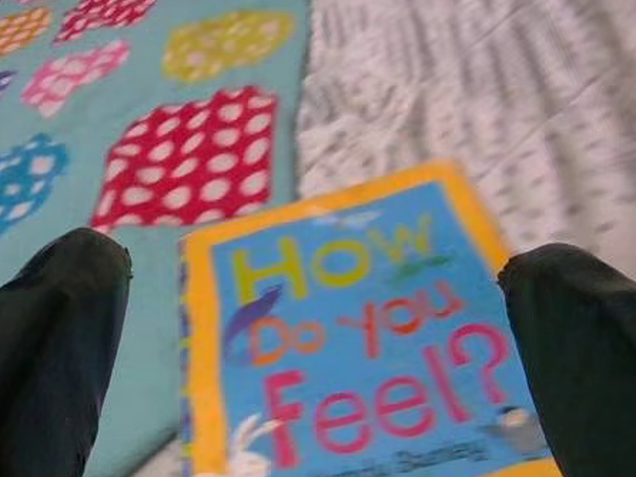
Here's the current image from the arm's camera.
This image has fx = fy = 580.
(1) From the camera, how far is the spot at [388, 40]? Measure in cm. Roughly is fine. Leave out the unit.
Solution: 48
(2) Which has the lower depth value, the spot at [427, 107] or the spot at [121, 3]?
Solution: spot at [427, 107]
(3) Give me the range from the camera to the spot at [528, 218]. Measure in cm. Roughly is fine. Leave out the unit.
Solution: 31
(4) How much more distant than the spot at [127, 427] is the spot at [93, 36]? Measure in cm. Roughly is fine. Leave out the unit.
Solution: 38
